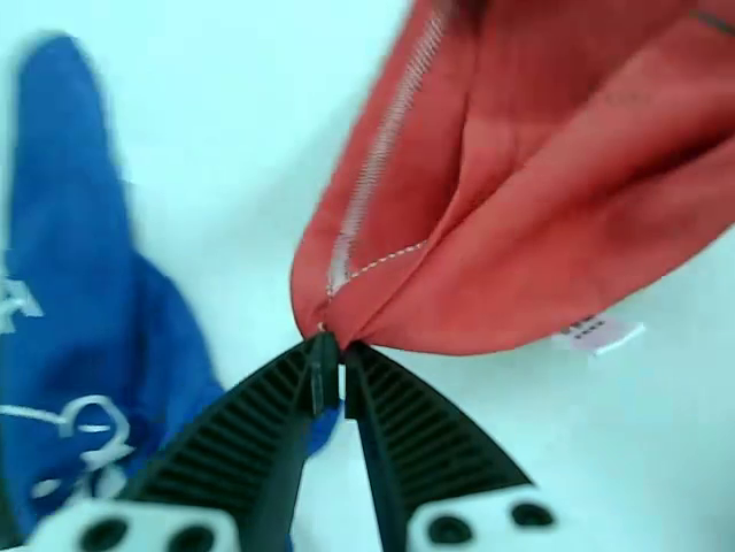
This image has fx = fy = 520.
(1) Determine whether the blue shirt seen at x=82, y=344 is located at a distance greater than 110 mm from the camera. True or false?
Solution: true
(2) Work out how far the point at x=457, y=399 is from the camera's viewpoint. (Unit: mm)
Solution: 252 mm
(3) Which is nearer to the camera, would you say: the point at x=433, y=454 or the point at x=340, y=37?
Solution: the point at x=433, y=454
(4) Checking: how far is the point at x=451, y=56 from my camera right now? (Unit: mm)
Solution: 211 mm
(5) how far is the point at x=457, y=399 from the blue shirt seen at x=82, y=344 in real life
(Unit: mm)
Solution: 179 mm
